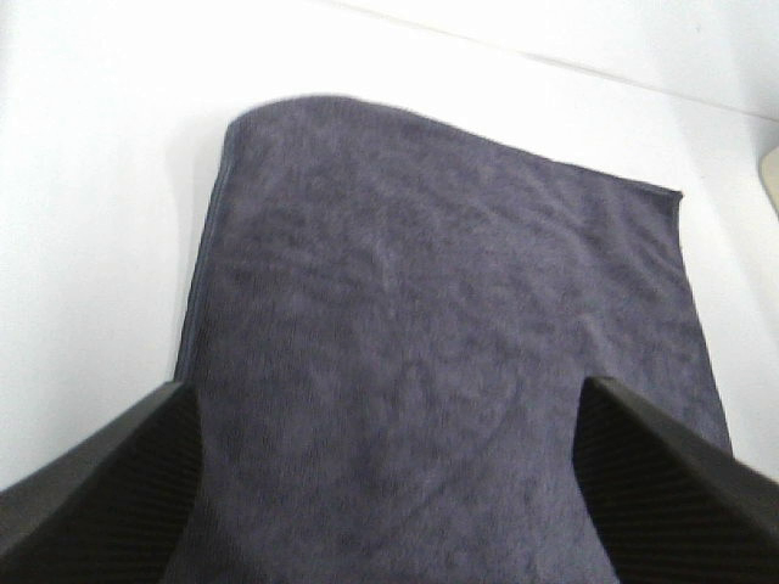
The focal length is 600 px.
(1) In which direction and by how much should the end effector translate sideways to align with the towel at <450, 340> (mm)? Tell me briefly.
Solution: Should be 37 millimeters right.
(2) Along the gripper's forward direction, how far do the fingertips have left to the towel at <450, 340> (mm)? Tell me briefly.
Solution: About 188 millimeters.
